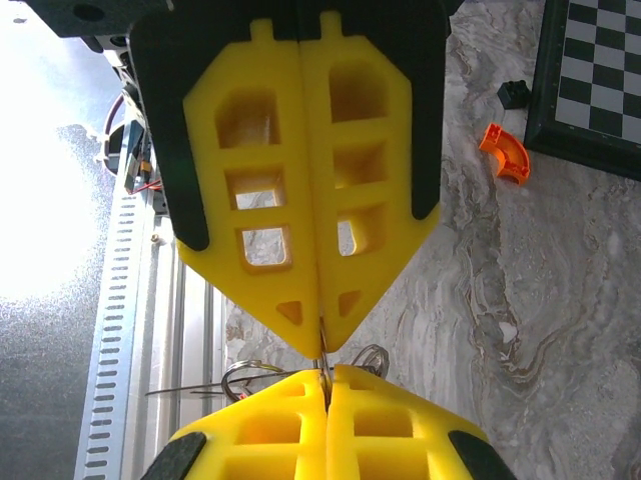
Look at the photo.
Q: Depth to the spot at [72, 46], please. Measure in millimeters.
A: 554 mm
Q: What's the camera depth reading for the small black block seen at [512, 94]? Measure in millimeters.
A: 524 mm
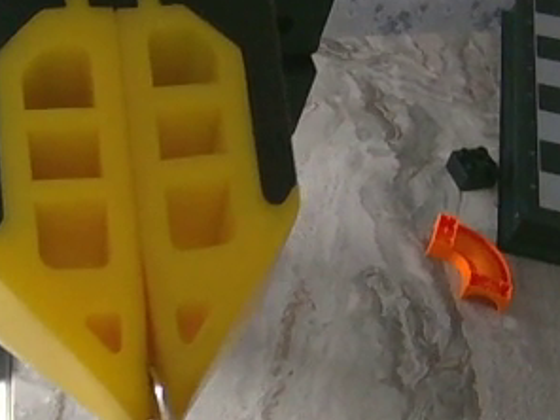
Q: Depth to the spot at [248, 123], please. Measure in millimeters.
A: 115 mm
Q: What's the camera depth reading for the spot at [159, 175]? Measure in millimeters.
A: 109 mm
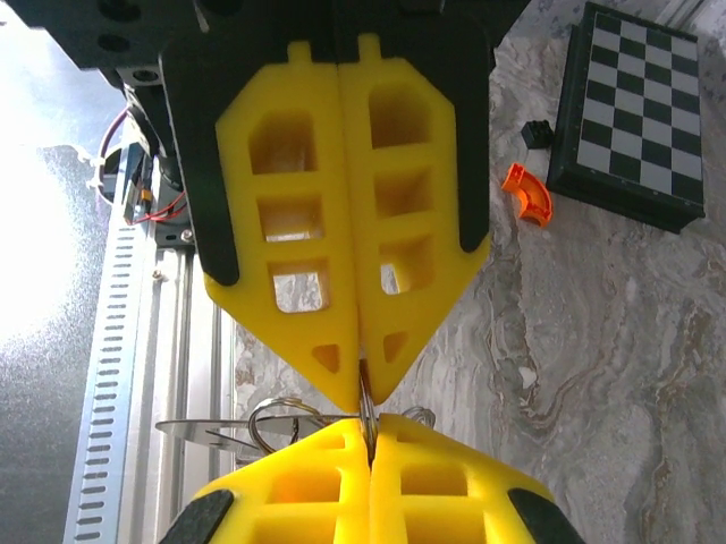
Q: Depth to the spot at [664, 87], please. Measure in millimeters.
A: 618 mm
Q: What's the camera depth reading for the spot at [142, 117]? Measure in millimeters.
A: 378 mm
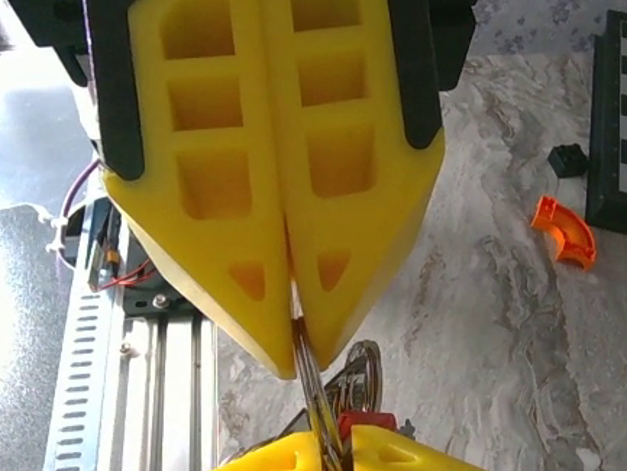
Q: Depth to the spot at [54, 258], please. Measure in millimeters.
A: 546 mm
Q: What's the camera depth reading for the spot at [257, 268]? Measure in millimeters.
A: 83 mm
